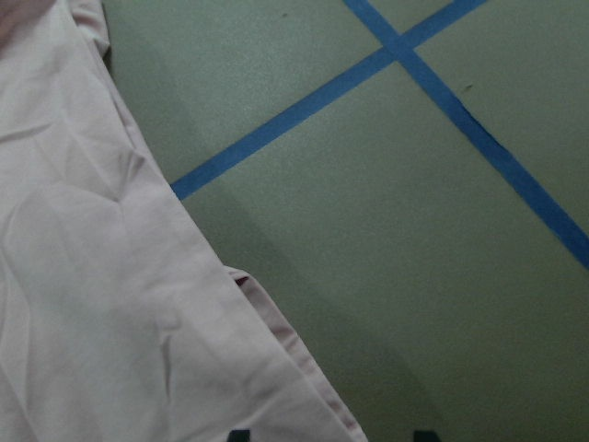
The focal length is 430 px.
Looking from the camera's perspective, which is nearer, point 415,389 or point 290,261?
point 415,389

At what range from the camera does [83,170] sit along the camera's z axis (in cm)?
20.1

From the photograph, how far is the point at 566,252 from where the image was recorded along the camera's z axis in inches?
6.79

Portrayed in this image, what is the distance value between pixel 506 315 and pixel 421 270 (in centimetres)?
3.6

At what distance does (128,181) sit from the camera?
0.646 feet

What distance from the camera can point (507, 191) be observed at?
0.18 meters

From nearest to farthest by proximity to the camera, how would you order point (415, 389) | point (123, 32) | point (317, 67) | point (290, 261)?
point (415, 389)
point (290, 261)
point (317, 67)
point (123, 32)

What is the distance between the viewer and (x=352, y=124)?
20.0 cm

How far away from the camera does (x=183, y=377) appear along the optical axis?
0.570 ft

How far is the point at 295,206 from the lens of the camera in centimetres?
19.1

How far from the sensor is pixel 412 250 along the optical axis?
0.18 metres

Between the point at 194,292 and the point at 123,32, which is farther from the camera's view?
the point at 123,32

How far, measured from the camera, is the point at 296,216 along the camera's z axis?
0.19m

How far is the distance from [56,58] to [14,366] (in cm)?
15.4

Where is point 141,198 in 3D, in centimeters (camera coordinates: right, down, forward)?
(-7.0, -1.0, 19.4)

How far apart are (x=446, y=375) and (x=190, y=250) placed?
0.383 feet

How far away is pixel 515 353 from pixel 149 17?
9.51 inches

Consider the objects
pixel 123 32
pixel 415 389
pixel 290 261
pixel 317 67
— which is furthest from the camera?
pixel 123 32

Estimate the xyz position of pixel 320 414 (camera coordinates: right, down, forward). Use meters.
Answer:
(0.010, 0.075, 0.164)

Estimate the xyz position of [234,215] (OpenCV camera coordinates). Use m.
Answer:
(-0.028, -0.002, 0.194)

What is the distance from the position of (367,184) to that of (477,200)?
4.7cm

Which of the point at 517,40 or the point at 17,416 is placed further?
the point at 517,40

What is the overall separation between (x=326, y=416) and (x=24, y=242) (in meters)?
0.15
